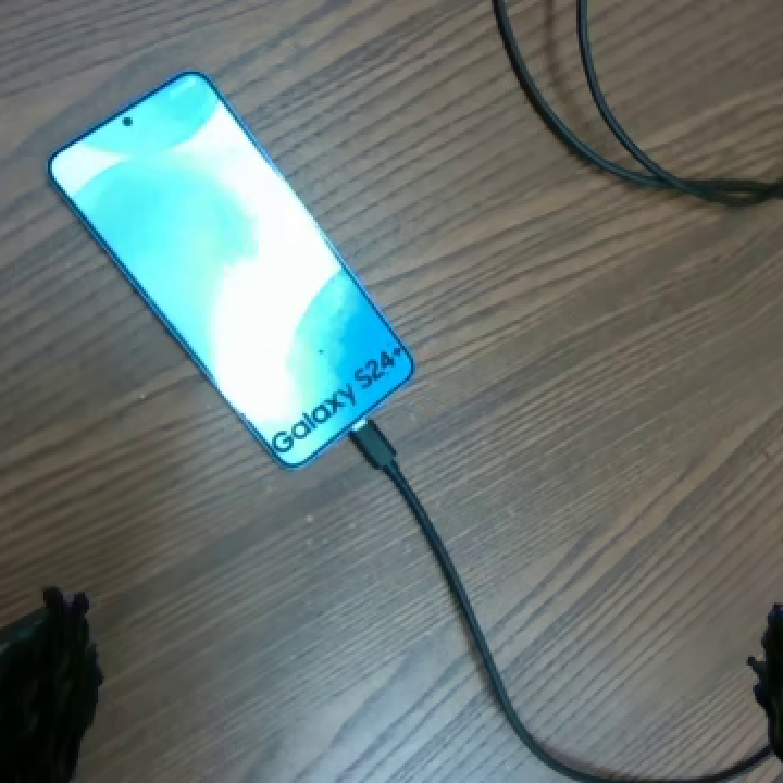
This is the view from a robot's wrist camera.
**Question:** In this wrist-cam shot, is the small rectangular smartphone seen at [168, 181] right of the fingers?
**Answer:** no

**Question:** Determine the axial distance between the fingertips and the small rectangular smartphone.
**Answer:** 22.0 centimetres

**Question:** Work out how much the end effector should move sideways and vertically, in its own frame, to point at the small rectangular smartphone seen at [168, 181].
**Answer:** left: 10.7 centimetres and up: 2.4 centimetres

